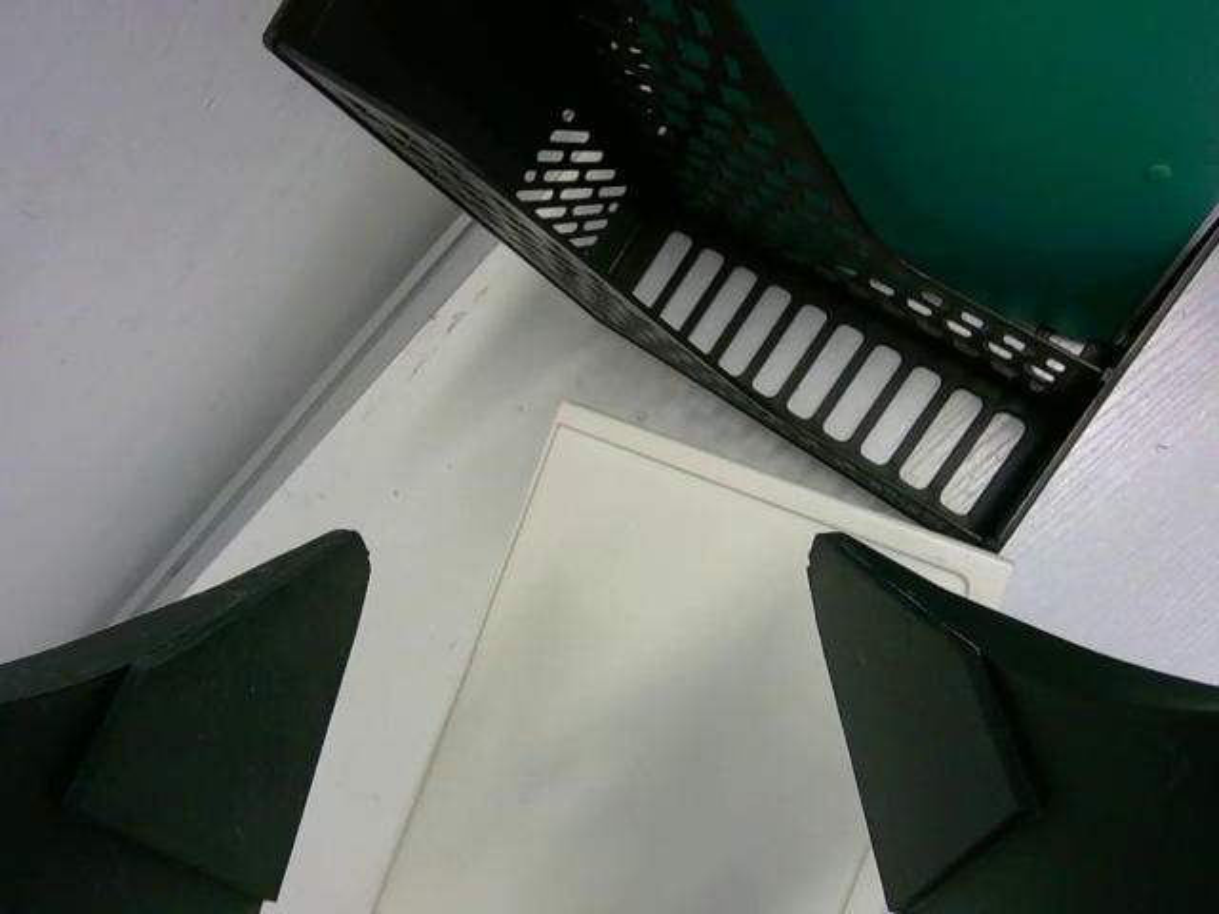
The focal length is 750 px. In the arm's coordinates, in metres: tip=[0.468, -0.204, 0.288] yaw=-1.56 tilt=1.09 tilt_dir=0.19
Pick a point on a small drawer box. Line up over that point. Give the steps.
Small drawer box: pixel (648, 724)
Going straight down, the gripper lands at: (718, 569)
Offset right in the image ~ -0.028 m
Offset up in the image ~ -0.055 m
Image right, in the arm's axes = (cos(yaw), sin(yaw)) = (cos(-1.56), sin(-1.56)) = (0.011, -1.000)
Image up, in the arm's axes = (-sin(yaw), cos(yaw)) = (1.000, 0.011)
Move = offset right * image right + offset up * image up = -0.028 * (0.011, -1.000) + (-0.055) * (1.000, 0.011) = (-0.055, 0.027) m
Target = tip + move = (0.468, -0.204) + (-0.055, 0.027) = (0.413, -0.177) m
Length of the move = sqrt((-0.055)**2 + 0.027**2) = 0.061 m
Lined up already (within 0.02 m)? 0.061 >= 0.02, so no
